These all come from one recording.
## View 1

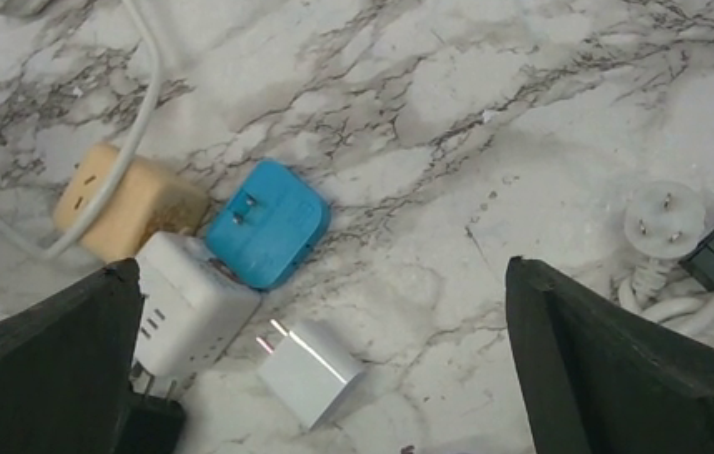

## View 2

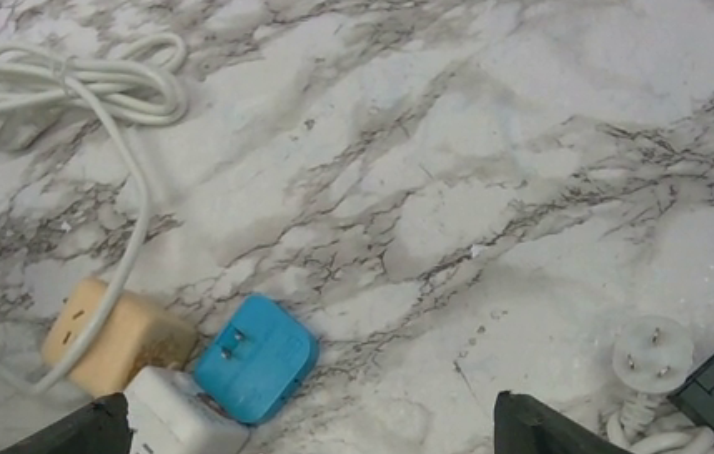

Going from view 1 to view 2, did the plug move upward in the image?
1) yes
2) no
2
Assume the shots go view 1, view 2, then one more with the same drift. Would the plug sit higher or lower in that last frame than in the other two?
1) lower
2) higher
1
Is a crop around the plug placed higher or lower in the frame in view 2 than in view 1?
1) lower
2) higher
1
